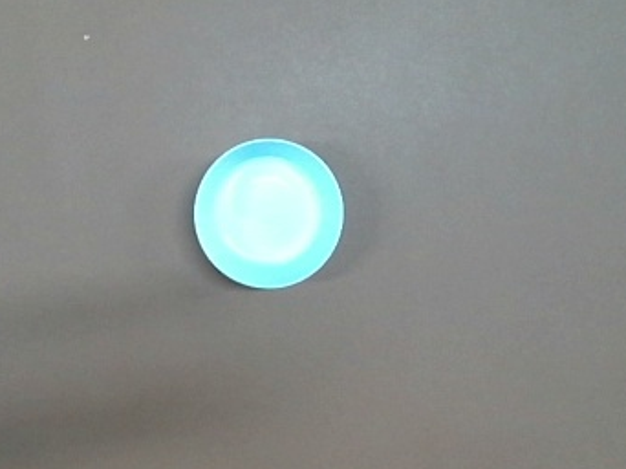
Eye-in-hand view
[request] From the camera, how far is the light blue bowl @ x=269, y=209? (in centimetres) Number only.
[reply] 60.6
[request] width of the light blue bowl @ x=269, y=209? (in centimetres) Number only.
[reply] 12.3
